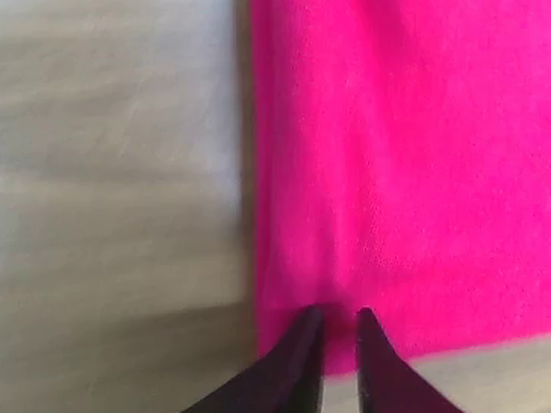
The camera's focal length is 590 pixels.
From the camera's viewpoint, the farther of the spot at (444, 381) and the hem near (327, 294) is the spot at (444, 381).
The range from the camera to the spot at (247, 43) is 13.5 cm.
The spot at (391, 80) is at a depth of 14.6 cm.
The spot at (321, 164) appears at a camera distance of 14.2 cm.
